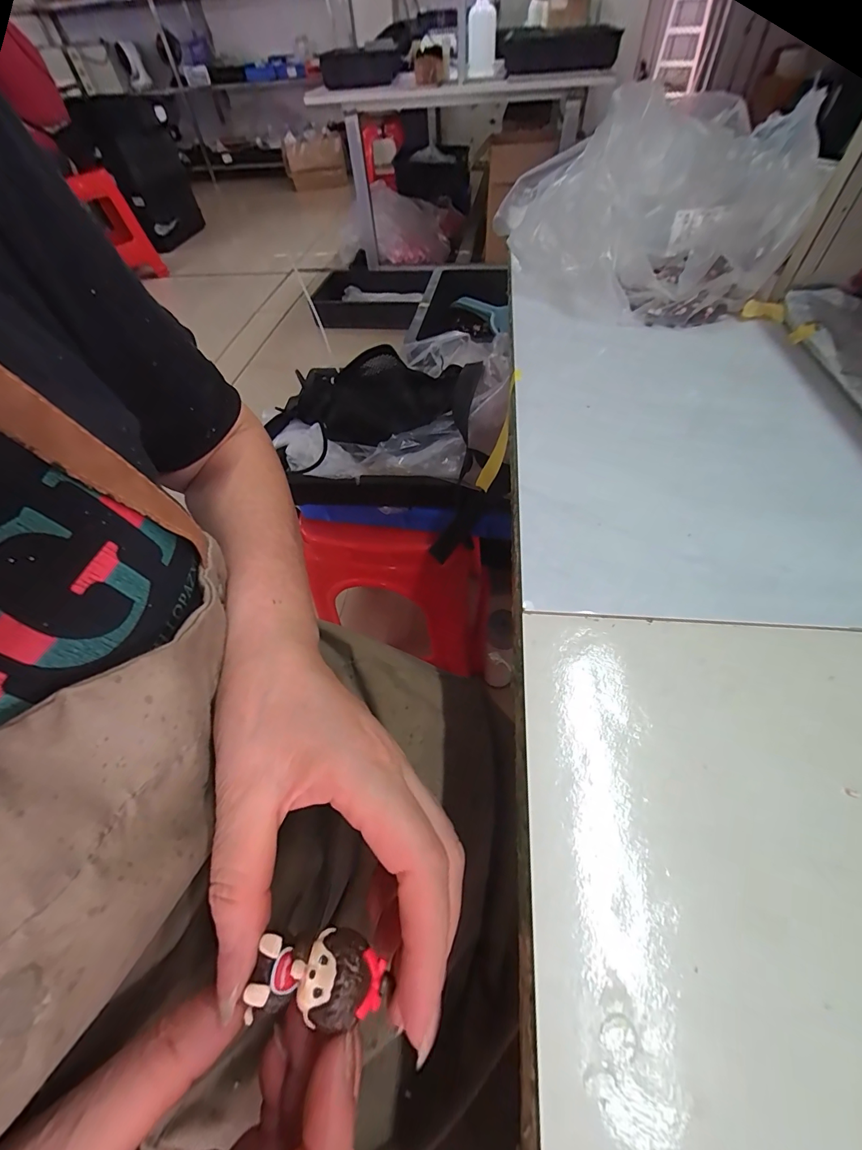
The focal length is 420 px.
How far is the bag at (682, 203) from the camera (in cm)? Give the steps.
Edges: (499, 206), (815, 206)
Actual span ≈ 30.7 cm
Apparent span = 815 - 499 = 316 px
Depth = focal length · actual span / apparent span = 420 · 30.7 / 316 = 40.8 cm
